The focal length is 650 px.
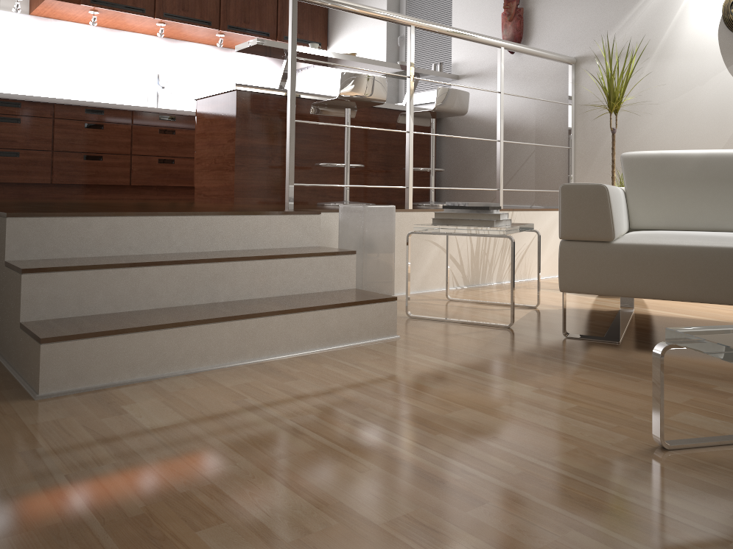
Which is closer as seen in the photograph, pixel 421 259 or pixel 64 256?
pixel 64 256

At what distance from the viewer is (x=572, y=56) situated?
4.29m

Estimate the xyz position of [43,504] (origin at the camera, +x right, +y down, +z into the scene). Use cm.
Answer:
(-54, 38, 115)

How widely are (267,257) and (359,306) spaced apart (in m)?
0.38

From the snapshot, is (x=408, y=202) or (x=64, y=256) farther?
(x=408, y=202)

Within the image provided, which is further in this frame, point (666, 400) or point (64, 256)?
point (64, 256)

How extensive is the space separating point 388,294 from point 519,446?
158cm

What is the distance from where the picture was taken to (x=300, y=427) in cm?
153

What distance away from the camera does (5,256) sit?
204 centimetres

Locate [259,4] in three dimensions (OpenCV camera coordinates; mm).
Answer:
(-1040, -2601, 5939)

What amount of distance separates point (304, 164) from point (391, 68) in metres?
1.01

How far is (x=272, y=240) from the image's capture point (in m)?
2.64

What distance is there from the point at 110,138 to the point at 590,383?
15.0 feet

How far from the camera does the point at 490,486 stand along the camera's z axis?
125 centimetres

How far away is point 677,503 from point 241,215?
1.81 metres

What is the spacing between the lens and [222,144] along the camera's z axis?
4284 mm

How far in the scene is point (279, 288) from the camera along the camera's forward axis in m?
2.39

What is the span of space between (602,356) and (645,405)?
51 cm

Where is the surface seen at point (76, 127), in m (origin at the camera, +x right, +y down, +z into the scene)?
(-2.34, -1.18, 5.08)

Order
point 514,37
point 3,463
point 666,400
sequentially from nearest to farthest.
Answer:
point 3,463 → point 666,400 → point 514,37

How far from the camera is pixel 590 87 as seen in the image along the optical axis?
13.8 feet

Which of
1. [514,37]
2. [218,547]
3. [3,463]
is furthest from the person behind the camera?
[514,37]

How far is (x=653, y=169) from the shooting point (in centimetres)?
274
